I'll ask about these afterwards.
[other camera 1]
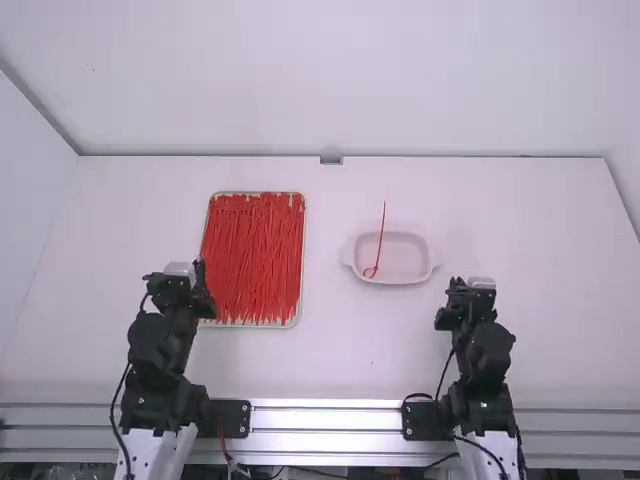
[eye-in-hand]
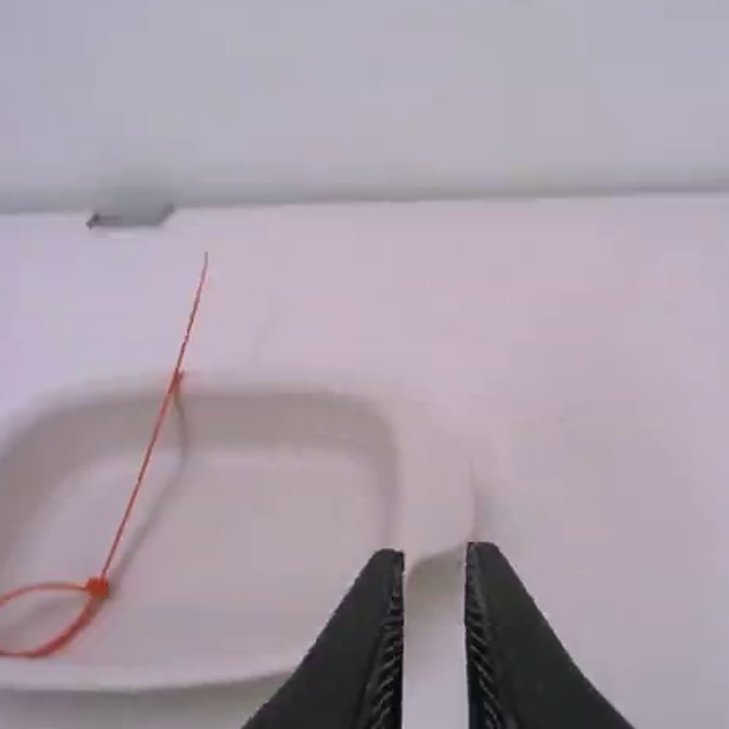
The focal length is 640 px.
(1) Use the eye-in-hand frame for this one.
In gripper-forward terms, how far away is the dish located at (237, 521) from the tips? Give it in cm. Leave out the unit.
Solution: 15.6
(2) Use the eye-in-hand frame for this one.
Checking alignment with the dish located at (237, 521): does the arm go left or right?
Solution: left
